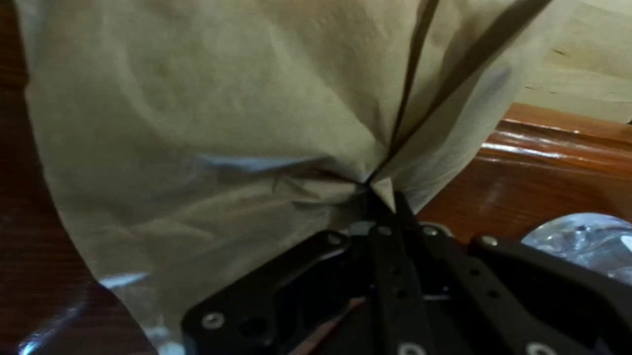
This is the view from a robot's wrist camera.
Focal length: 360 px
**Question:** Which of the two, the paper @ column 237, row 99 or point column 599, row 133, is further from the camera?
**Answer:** Point column 599, row 133

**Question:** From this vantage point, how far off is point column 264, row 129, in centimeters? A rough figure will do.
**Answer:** 14 centimeters

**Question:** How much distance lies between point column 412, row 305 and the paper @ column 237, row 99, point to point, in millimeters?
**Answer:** 98 millimeters

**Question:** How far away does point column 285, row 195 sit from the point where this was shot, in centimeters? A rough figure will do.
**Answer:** 15 centimeters

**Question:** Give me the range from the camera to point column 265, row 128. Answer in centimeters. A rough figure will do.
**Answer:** 14 centimeters

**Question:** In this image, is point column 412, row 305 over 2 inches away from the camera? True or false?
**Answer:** True

